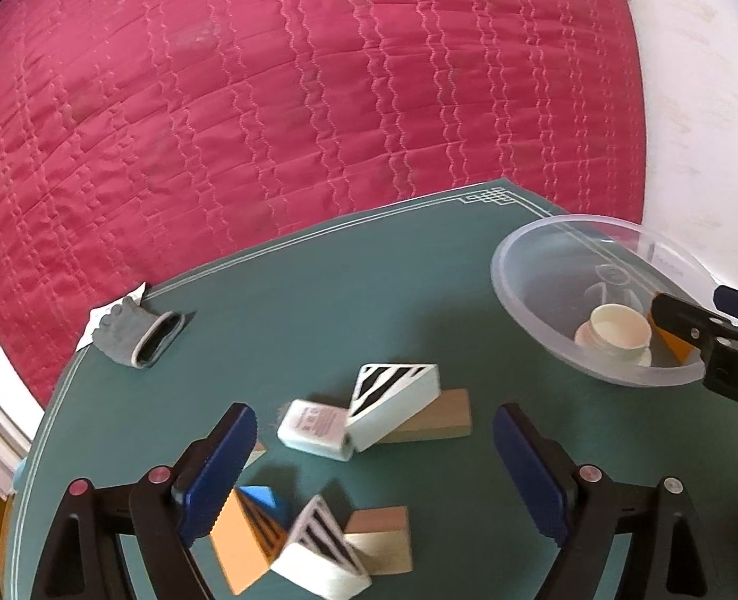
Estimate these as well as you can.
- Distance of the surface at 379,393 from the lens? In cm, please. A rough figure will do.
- 16 cm
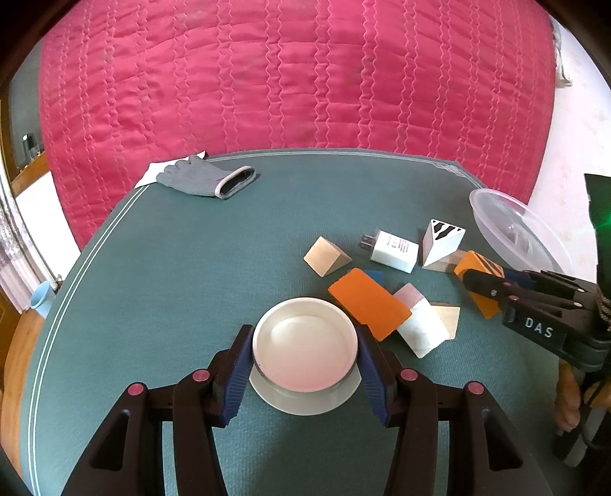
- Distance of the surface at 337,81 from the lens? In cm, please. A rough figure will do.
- 38 cm
